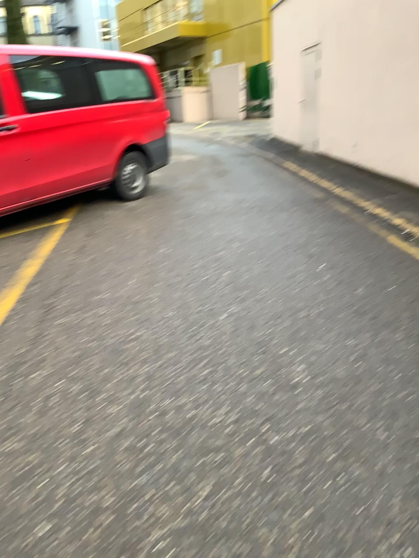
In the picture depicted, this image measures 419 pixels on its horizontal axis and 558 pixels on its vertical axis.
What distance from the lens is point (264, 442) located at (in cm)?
190

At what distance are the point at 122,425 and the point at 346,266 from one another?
2.52 meters

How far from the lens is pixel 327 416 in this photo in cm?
205

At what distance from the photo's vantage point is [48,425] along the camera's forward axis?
203 cm

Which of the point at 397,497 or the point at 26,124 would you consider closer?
the point at 397,497

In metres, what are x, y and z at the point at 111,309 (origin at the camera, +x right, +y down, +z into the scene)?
(-0.66, 0.25, 3.14)

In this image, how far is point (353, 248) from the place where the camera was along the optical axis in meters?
4.32

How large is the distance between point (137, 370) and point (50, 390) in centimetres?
44

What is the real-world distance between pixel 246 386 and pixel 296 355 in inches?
16.2

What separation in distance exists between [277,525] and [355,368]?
42.0 inches

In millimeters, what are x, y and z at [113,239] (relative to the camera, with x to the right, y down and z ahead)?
(-965, -337, 4703)

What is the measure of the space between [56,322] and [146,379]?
0.92m

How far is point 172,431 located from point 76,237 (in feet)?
10.5

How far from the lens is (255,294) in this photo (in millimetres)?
3350

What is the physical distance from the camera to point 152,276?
12.2 feet

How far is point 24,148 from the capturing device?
15.4ft

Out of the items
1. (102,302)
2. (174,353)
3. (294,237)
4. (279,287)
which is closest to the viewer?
(174,353)

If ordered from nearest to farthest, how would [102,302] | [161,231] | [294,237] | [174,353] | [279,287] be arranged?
[174,353], [102,302], [279,287], [294,237], [161,231]

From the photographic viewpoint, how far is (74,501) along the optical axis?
1636 mm

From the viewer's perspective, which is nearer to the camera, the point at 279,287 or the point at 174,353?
the point at 174,353

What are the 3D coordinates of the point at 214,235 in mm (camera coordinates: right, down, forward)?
(55, -389, 4797)

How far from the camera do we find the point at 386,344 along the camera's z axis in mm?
2541

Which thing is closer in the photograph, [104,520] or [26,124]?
[104,520]
